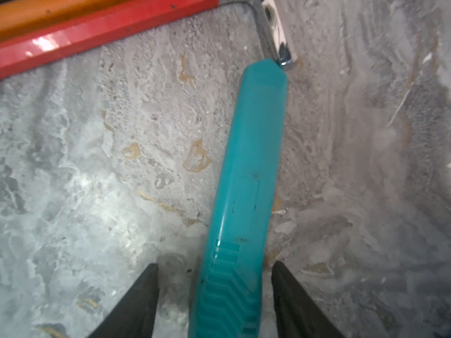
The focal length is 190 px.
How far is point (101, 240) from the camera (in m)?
0.097
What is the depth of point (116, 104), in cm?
9.7
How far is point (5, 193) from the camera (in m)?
0.093
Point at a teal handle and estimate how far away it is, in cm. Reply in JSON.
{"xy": [226, 310], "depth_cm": 8.4}
